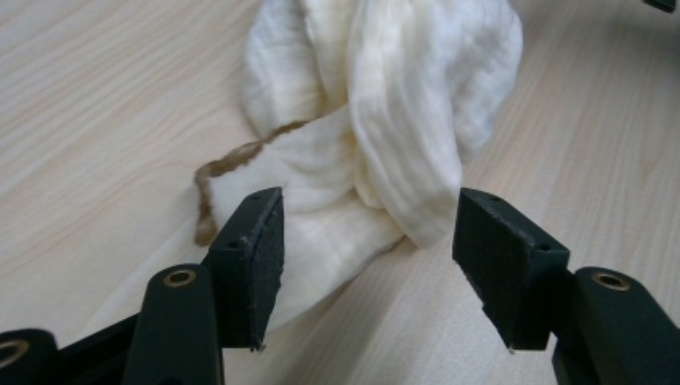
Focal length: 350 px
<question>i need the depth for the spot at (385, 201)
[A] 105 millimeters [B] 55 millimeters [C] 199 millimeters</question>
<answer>A</answer>
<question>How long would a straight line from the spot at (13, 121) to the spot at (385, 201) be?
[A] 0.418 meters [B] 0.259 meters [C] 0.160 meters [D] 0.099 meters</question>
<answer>C</answer>
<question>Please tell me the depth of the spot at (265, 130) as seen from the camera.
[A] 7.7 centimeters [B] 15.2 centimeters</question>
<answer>B</answer>
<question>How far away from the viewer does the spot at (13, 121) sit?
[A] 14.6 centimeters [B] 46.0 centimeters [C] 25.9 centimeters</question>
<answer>A</answer>
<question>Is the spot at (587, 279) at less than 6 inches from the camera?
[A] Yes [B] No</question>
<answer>A</answer>
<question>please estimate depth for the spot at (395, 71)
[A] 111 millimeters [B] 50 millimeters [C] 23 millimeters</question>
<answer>A</answer>
